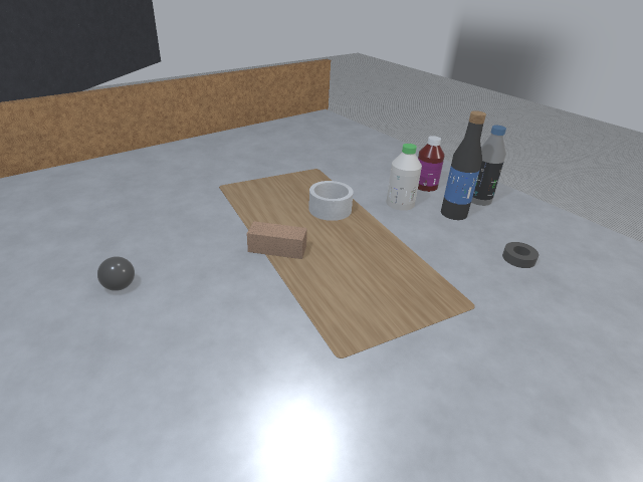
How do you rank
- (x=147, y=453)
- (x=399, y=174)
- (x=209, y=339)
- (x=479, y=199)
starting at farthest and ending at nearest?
(x=479, y=199)
(x=399, y=174)
(x=209, y=339)
(x=147, y=453)

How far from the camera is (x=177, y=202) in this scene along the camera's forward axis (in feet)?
3.297

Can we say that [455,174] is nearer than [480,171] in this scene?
Yes

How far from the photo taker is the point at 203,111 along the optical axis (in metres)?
1.314

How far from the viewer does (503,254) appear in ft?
2.888

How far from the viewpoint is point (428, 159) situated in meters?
1.061

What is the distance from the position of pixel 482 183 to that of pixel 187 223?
26.15 inches

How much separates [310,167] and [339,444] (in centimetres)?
79.1

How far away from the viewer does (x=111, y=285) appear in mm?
720

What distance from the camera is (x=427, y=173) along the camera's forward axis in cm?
108.0

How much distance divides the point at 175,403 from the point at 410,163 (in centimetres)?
66.3

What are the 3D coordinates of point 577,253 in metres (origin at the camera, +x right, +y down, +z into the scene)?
(0.518, 0.025, 0.907)

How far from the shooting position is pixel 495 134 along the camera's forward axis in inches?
38.50

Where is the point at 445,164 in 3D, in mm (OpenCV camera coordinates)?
(346, -215, 1251)

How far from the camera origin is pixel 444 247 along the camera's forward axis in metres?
0.903

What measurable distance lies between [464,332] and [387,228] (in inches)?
12.35

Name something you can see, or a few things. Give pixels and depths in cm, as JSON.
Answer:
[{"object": "bottle", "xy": [404, 179], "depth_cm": 97.8}, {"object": "ball", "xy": [116, 273], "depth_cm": 71.7}, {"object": "box", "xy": [276, 240], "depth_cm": 83.1}]

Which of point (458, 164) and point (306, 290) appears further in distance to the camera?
point (458, 164)
